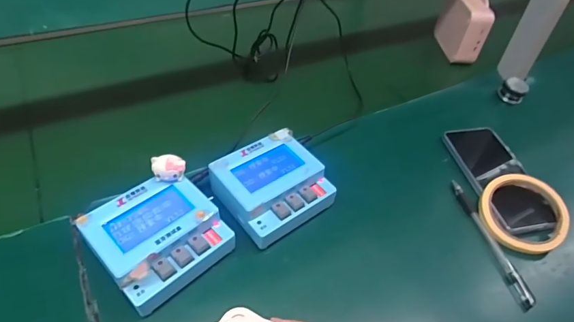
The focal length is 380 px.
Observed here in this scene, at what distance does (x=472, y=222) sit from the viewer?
0.422 m

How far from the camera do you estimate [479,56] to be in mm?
665

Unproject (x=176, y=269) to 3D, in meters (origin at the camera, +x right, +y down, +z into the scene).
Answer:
(-0.096, 0.094, 0.337)

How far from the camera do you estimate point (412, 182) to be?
0.493 metres

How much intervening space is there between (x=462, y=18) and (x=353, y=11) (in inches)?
13.43

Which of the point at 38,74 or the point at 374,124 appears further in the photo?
the point at 38,74

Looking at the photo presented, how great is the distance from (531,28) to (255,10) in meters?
0.438

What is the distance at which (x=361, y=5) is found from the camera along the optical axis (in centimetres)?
91.5

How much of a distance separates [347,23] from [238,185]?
27.48 inches

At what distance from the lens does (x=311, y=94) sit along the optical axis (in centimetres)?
58.6

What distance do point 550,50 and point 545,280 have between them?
40.46 inches

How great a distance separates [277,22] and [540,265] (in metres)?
0.480

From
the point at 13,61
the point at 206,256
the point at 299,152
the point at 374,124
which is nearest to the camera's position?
the point at 206,256

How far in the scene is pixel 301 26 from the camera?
0.576 metres

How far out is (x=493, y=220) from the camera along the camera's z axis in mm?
408

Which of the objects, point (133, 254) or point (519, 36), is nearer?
point (133, 254)

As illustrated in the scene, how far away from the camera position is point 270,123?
585mm

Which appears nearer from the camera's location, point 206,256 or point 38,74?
point 206,256

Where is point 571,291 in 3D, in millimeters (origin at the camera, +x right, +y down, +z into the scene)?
(297, 136, 377)

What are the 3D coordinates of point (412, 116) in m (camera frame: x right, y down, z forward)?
(0.180, -0.064, 0.532)

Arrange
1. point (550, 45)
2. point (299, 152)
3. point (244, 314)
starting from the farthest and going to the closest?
point (550, 45) → point (299, 152) → point (244, 314)

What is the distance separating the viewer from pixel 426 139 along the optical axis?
0.514 m

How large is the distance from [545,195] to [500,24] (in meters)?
0.350
